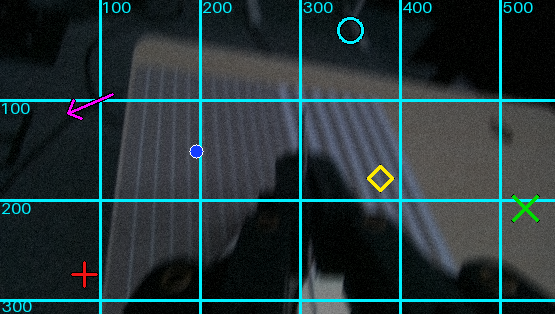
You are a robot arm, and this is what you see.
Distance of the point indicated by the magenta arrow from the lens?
0.935 meters
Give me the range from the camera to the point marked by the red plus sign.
0.718 meters
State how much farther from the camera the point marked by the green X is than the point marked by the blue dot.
0.118 meters
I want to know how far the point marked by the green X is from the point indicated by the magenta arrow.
1.186 meters
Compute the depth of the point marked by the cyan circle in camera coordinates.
1.934 meters
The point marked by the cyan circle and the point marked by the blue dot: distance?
1.969 meters
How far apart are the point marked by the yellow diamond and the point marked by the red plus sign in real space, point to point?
0.779 meters
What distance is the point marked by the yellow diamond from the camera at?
0.312 meters
